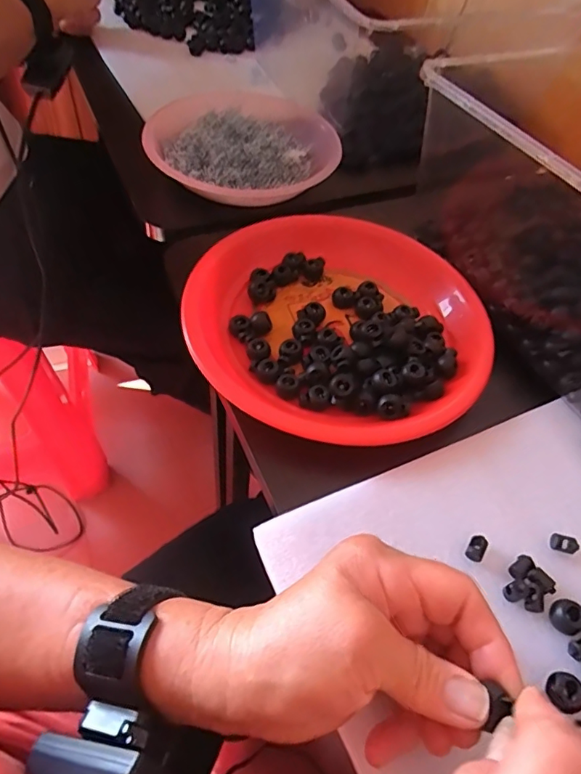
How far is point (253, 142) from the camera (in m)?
0.510
